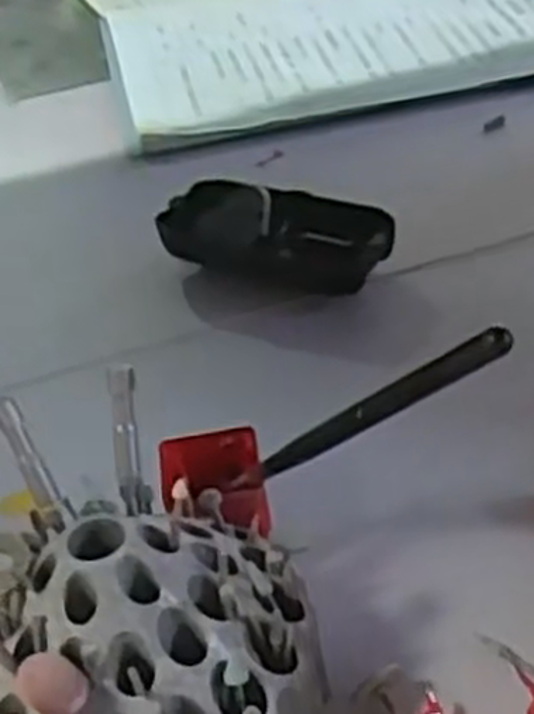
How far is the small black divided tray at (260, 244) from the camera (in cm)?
51.6
